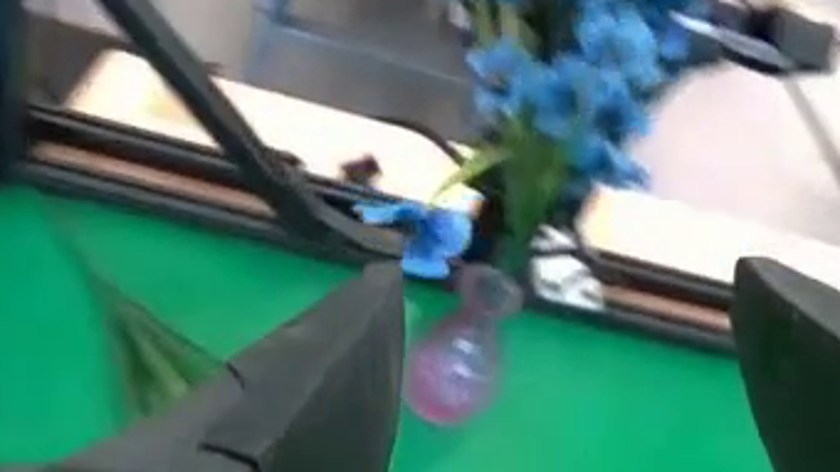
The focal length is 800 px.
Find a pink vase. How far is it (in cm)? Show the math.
Position in the image: (458, 359)
Opposite edges: (430, 422), (503, 276)
Size in pixels = √((503 − 430)² + (422 − 276)²) = 163 px
Actual size ≈ 10.3 cm
Depth = focal length × actual size / size in pixels = 800 × 10.3 / 163 = 50.6 cm
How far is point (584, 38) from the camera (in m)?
0.35
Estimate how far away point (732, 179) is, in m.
2.49
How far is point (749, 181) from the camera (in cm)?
252.1
